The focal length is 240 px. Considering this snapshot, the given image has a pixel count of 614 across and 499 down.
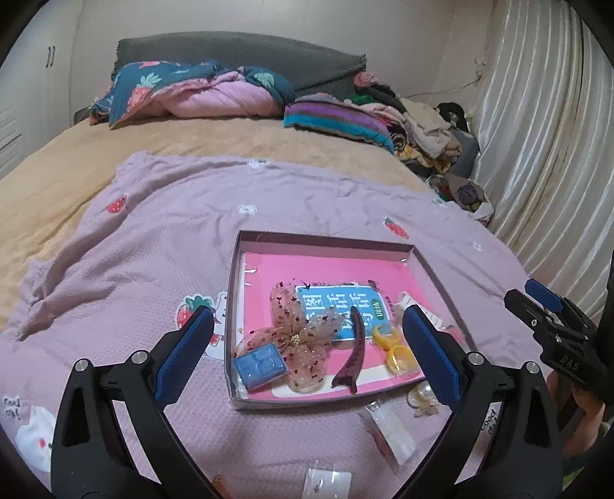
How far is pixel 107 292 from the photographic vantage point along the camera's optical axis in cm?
21.5

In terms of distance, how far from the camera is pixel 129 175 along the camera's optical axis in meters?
0.399

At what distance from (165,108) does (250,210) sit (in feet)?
3.071

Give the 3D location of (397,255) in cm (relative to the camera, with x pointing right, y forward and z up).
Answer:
(16.3, 40.1, -1.9)

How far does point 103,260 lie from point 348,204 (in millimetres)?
478

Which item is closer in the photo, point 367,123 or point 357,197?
point 357,197

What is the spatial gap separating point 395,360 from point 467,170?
1980 mm

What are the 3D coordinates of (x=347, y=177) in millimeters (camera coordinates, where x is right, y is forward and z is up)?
(116, 649, 191)

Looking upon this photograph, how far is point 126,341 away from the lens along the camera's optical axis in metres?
0.183

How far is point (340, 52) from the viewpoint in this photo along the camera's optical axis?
1.555 meters

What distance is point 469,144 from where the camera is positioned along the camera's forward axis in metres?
1.490

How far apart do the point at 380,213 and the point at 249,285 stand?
0.359 meters

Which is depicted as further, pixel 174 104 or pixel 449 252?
pixel 174 104

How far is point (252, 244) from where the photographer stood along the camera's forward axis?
33.4cm

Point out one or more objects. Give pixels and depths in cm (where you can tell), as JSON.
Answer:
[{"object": "shallow box", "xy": [326, 240], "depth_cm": 35.8}, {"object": "dark red hair clip", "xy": [351, 363], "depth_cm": 21.0}, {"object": "blue case", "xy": [260, 364], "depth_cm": 19.1}, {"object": "curtain", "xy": [545, 134]}, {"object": "sheer pink bow", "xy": [303, 338], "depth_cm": 22.1}]

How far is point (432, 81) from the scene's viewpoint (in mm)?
1739

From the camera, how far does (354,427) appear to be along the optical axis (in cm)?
17.9

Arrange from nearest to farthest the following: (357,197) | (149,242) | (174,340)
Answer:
(174,340)
(149,242)
(357,197)
